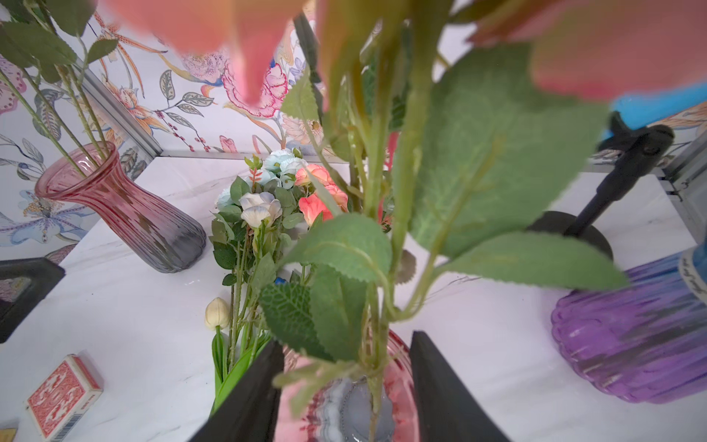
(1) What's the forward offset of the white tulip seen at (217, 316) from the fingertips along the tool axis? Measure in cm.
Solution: 20.1 cm
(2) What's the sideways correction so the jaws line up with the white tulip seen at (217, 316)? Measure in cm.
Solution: 19.4 cm left
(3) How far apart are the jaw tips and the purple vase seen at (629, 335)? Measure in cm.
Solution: 29.9 cm
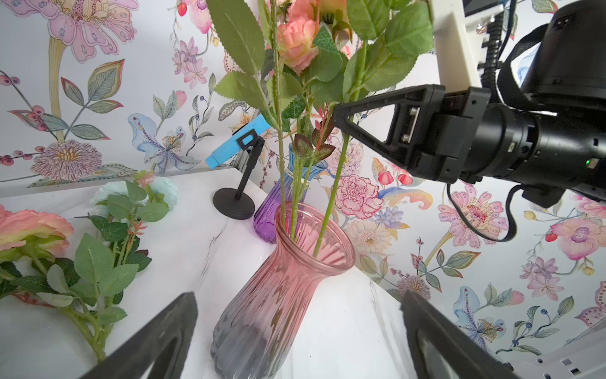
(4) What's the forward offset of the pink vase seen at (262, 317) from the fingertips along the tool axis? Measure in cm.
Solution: 8.8 cm
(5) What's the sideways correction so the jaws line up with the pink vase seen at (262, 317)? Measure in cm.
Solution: 4.3 cm left
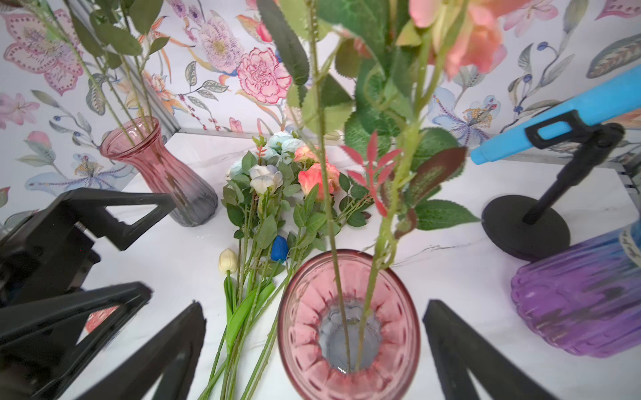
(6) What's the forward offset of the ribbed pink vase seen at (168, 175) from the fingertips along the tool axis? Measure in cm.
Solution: 33.4 cm
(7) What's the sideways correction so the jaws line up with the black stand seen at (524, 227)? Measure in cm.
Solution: 34.1 cm right
